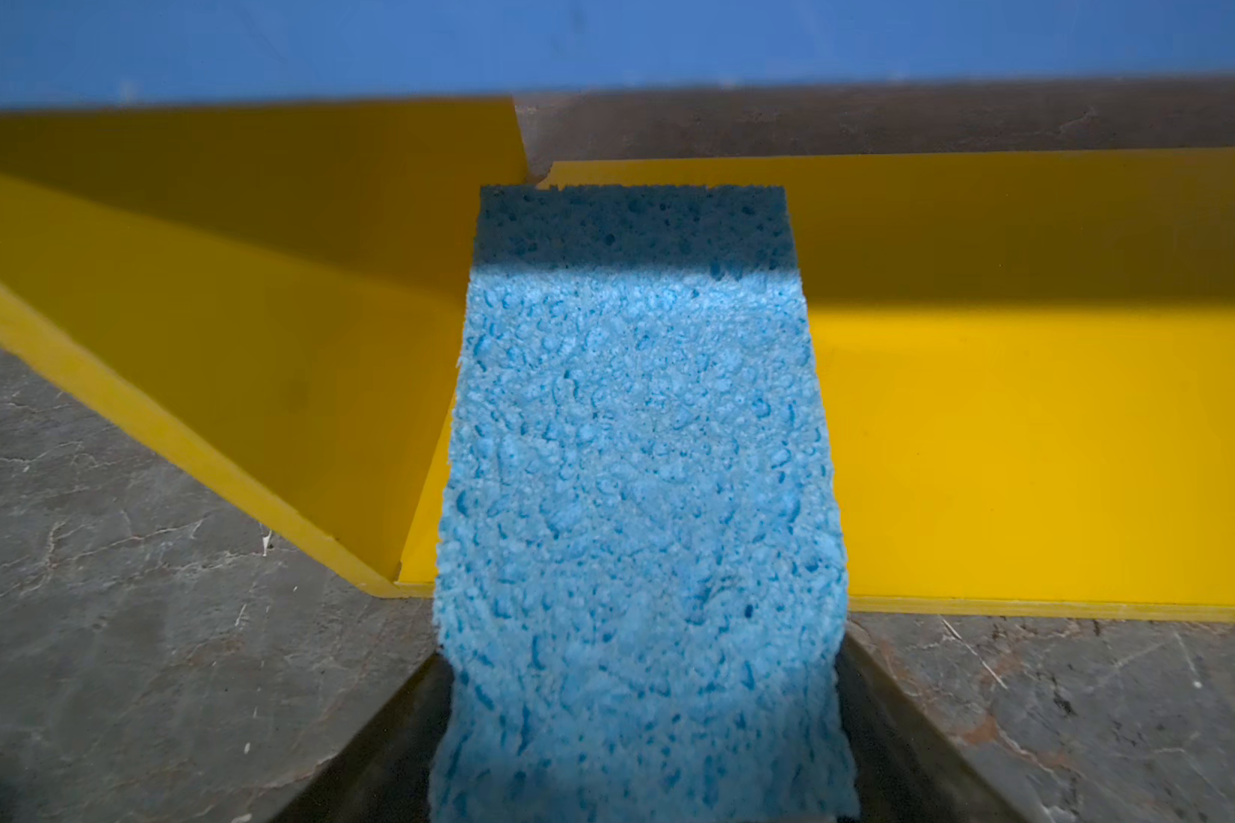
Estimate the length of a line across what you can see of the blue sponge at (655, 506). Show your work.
Real span ≈ 7.1 cm
Opposite edges: (442, 518), (834, 497)
Apparent span = √((834 − 442)² + (518 − 497)²) = 393 px
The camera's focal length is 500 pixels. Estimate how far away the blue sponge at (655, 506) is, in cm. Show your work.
Distance = focal length × real span ÷ apparent span = 500 × 7.1 ÷ 393 = 9.0 cm
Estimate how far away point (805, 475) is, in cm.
9.5
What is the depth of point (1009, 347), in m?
0.177
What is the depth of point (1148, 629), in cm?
13.6
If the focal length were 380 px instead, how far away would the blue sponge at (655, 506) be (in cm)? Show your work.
Distance = focal length × real span ÷ apparent span = 380 × 7.1 ÷ 393 = 6.9 cm
